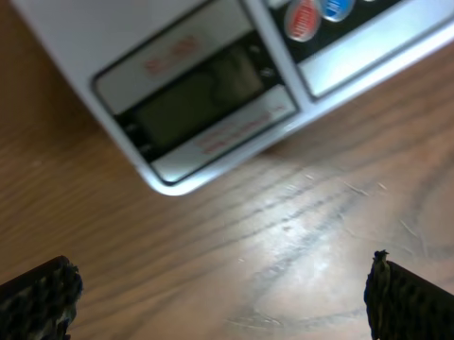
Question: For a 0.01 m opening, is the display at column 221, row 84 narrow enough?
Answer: No.

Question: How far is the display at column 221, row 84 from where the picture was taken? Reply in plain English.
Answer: The distance between the camera and the display at column 221, row 84 comes out to 0.123 m.

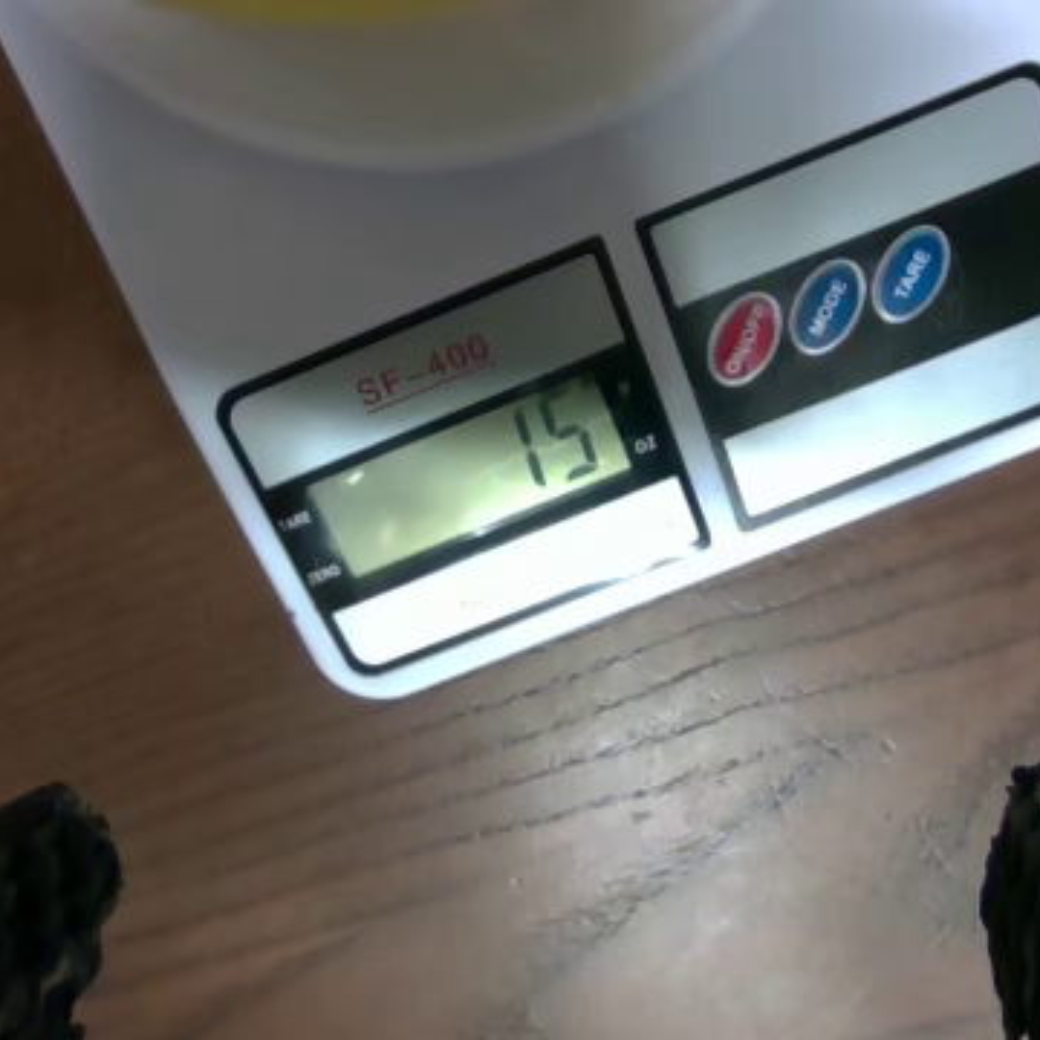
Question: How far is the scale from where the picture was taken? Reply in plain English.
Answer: The distance between the camera and the scale comes out to 0.152 m.

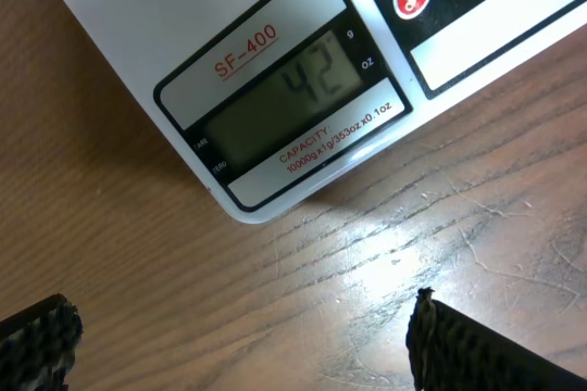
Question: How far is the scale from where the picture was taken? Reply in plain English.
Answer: The distance between the camera and the scale comes out to 0.114 m.

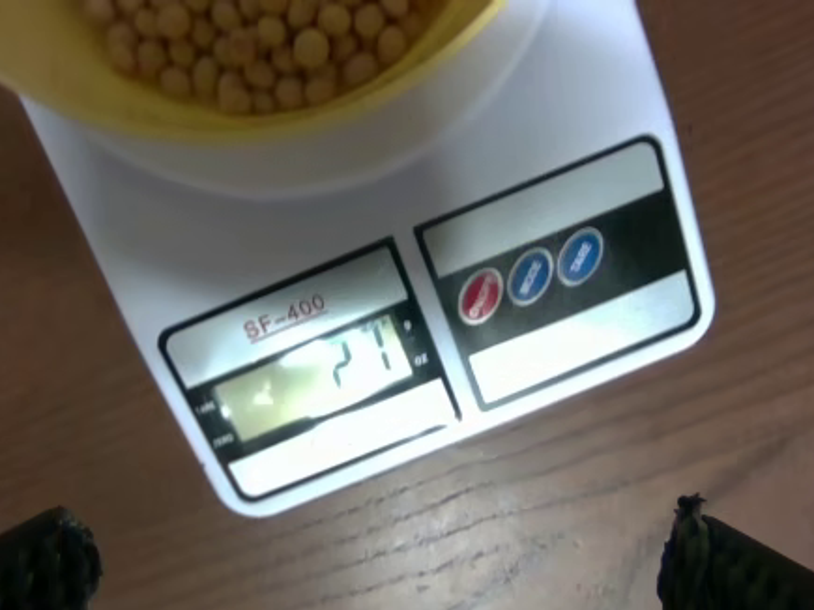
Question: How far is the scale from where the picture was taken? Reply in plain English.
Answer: The distance between the camera and the scale comes out to 0.161 m.

